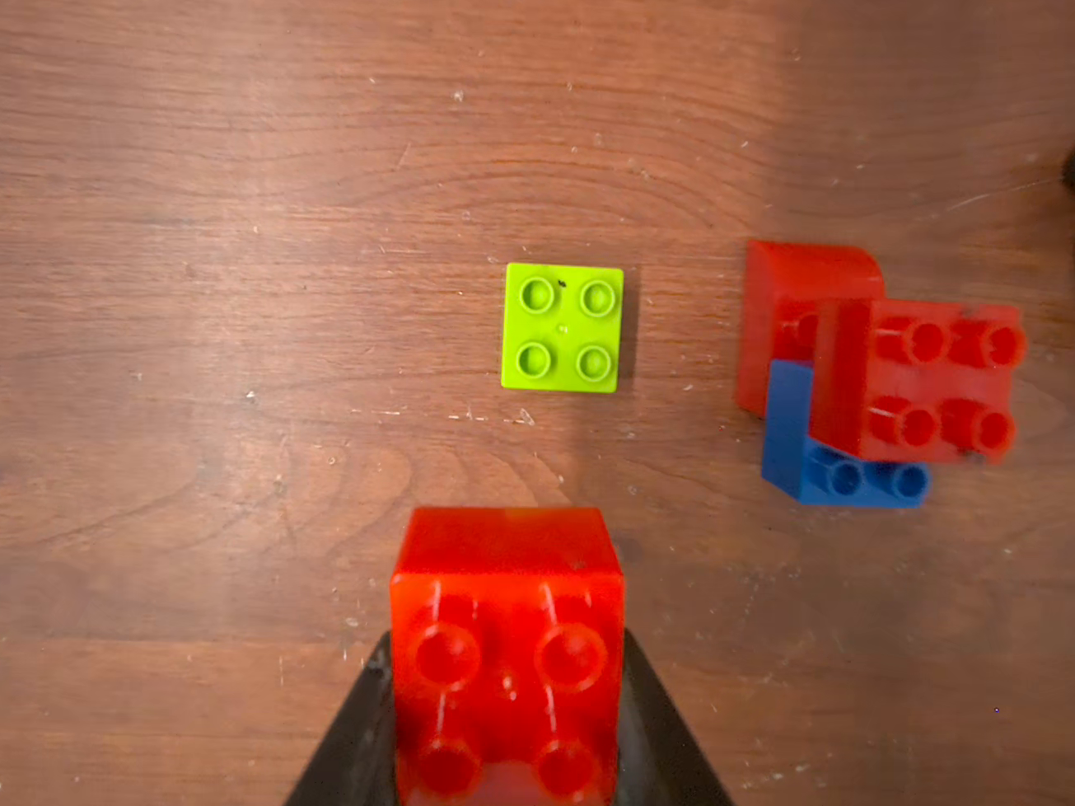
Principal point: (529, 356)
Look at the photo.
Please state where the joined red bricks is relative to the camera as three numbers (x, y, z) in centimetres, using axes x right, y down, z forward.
(8.7, 0.5, 11.6)
